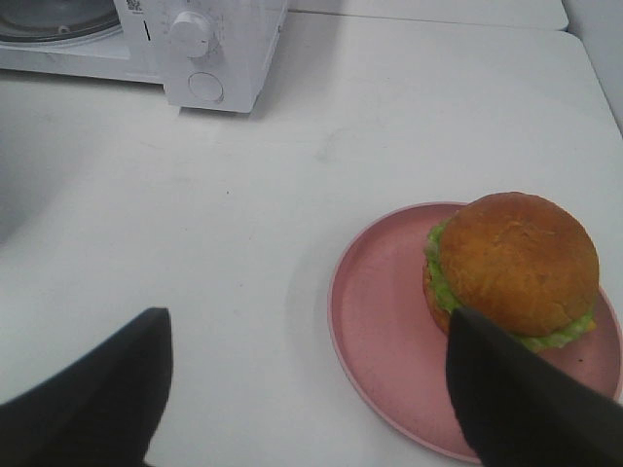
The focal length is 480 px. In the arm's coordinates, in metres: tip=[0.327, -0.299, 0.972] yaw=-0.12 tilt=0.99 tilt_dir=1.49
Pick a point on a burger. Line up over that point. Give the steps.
Burger: at (510, 264)
Spot straight below the gripper: below the image
Error right in the image ≈ 0.119 m
Error up in the image ≈ 0.106 m
Image right, in the arm's axes = (cos(yaw), sin(yaw)) = (cos(-0.12), sin(-0.12)) = (0.993, -0.120)
Image up, in the arm's axes = (-sin(yaw), cos(yaw)) = (0.120, 0.993)
Move = error right * image right + error up * image up = 0.119 * (0.993, -0.120) + 0.106 * (0.120, 0.993) = (0.131, 0.091) m
New position = tip + move = (0.327, -0.299) + (0.131, 0.091) = (0.458, -0.208) m
Length of the move = sqrt(0.131^2 + 0.091^2) = 0.160 m
Lined up already (within 0.02 m)? 0.160 >= 0.02, so no
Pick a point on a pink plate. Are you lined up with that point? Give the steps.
Pink plate: at (381, 321)
Spot straight below the gripper: below the image
Error right in the image ≈ 0.046 m
Error up in the image ≈ 0.104 m
Image right, in the arm's axes = (cos(yaw), sin(yaw)) = (cos(-0.12), sin(-0.12)) = (0.993, -0.120)
Image up, in the arm's axes = (-sin(yaw), cos(yaw)) = (0.120, 0.993)
Move = error right * image right + error up * image up = 0.046 * (0.993, -0.120) + 0.104 * (0.120, 0.993) = (0.058, 0.098) m
New position = tip + move = (0.327, -0.299) + (0.058, 0.098) = (0.385, -0.201) m
Length of the move = sqrt(0.058^2 + 0.098^2) = 0.114 m
Lined up (within 0.02 m)? 0.114 >= 0.02, so no
